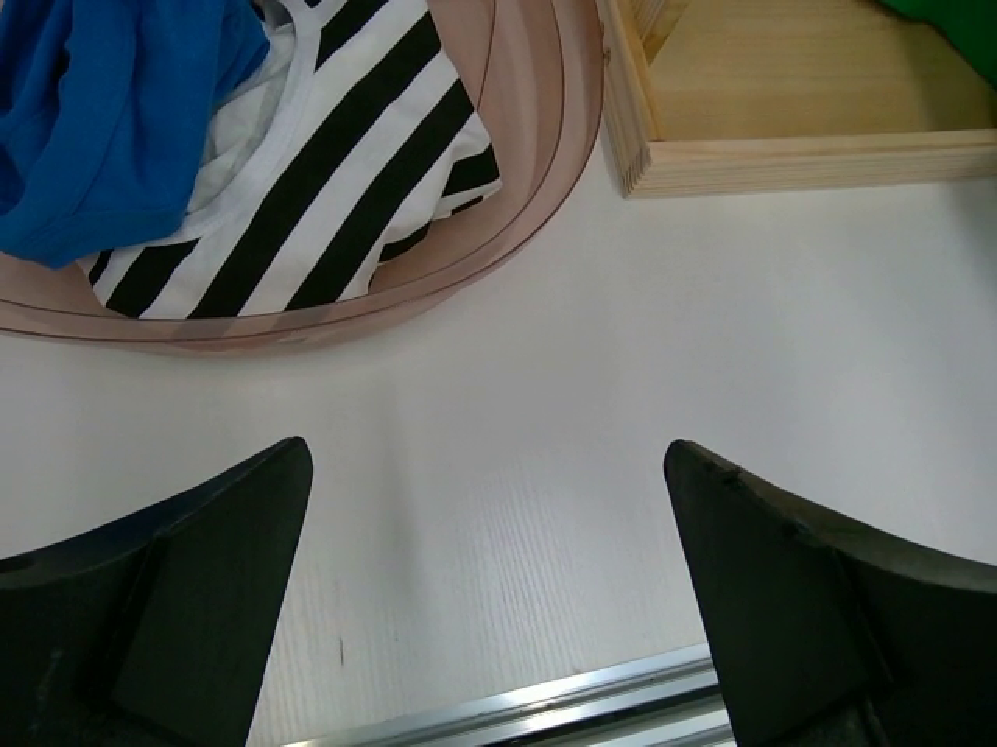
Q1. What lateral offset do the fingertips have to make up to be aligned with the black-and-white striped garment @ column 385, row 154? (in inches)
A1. Left 2.5 inches

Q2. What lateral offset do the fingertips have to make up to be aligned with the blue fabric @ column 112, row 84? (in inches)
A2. Left 6.9 inches

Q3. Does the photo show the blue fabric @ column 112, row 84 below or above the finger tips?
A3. Above

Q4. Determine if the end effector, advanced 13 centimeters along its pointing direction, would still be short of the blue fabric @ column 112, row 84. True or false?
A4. True

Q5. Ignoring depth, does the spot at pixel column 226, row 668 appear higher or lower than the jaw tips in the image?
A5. Lower

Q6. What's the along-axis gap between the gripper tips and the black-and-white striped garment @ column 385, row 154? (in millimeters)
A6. Around 227 millimeters

